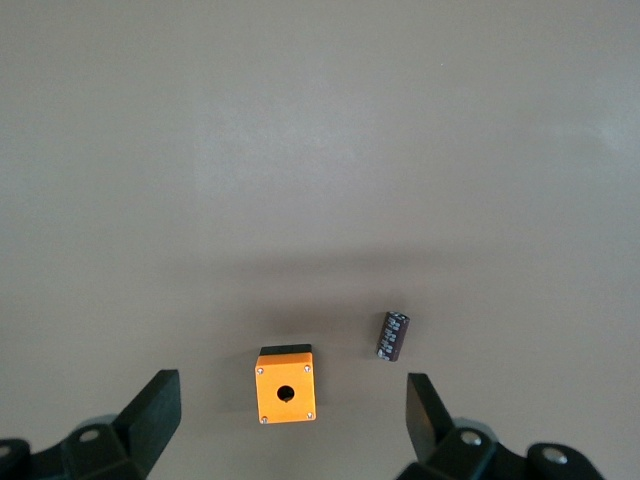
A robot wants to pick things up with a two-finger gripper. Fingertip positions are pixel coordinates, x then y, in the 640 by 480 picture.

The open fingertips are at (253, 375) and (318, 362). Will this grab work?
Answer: Yes

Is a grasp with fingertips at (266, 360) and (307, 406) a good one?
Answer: No

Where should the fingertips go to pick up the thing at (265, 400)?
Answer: [[252, 384], [320, 379]]

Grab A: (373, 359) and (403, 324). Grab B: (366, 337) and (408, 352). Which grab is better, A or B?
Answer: B

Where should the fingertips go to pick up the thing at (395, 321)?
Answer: [[374, 329], [407, 338]]

